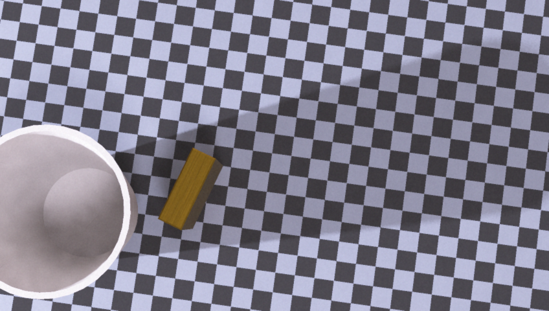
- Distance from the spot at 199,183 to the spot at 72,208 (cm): 10
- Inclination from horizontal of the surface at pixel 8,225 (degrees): 82
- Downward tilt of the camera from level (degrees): 85
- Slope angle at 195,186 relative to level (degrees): 1
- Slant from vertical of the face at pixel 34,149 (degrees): 8
